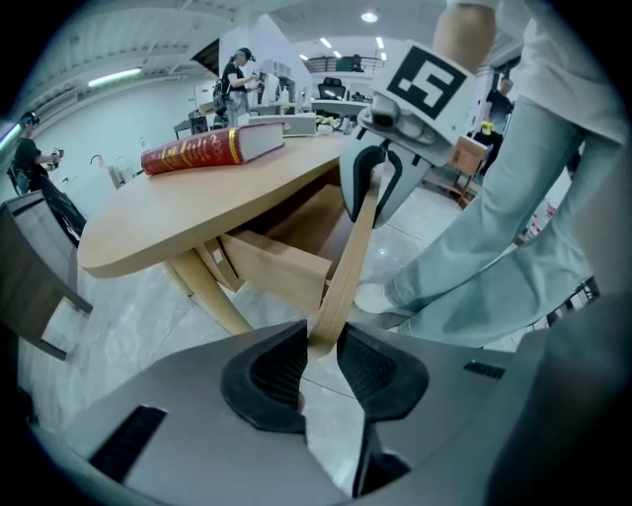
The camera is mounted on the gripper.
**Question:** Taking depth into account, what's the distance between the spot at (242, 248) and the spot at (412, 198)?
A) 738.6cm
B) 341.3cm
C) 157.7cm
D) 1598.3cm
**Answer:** C)

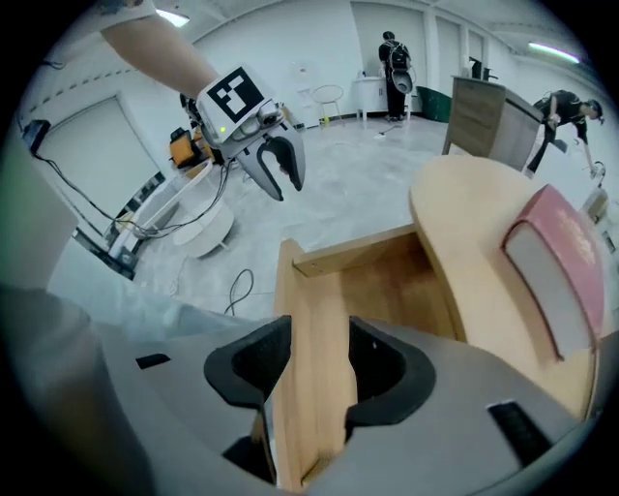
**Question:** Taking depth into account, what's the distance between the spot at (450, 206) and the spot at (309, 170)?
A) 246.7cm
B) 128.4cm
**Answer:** B)

